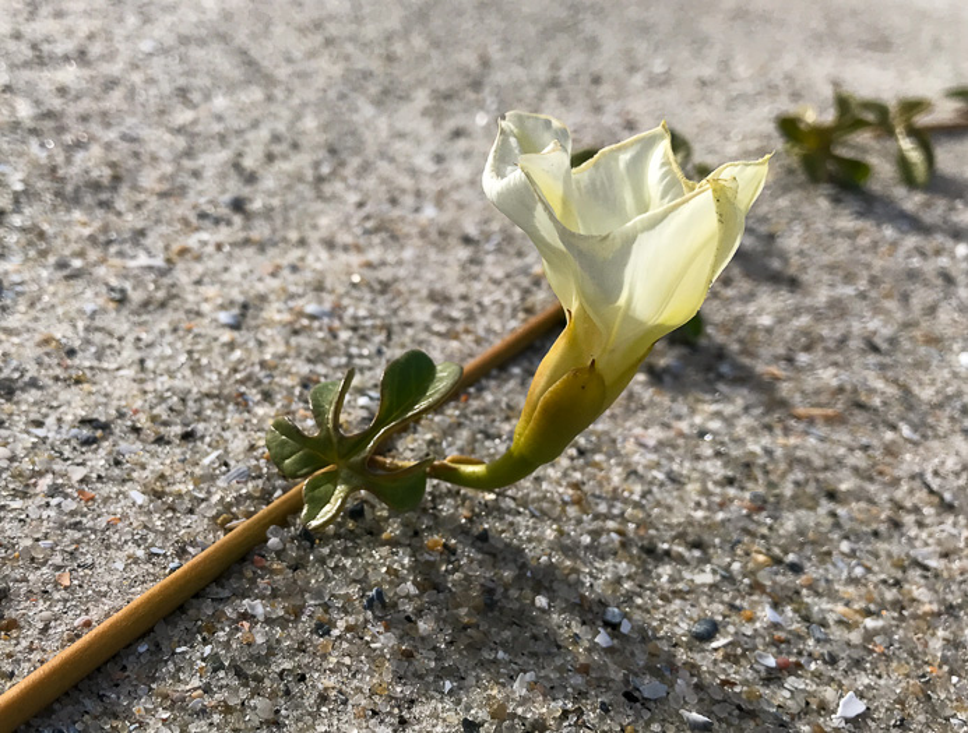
### Could you tell me the width of the funnel-shaped flower @ (605, 265)?
That'd be about 0.028 metres.

### Need to know the nearer one: the small green leaflet @ (356, 450) or the cream colored petal @ (653, 271).
the cream colored petal

### How long is the funnel-shaped flower @ (605, 265), measured along its longest visible side?
I'd put the funnel-shaped flower @ (605, 265) at 0.044 metres.

### Tell me the width of the small green leaflet @ (356, 450) in the real world.
I'd estimate 0.021 metres.

### I need the width of the cream colored petal @ (653, 271).
Probably around 0.018 metres.

### the depth at the funnel-shaped flower @ (605, 265)?
0.153 metres or so.

### Judging from the image, how far is the cream colored petal @ (653, 271) from the small green leaflet @ (356, 450)?
About 0.050 metres apart.

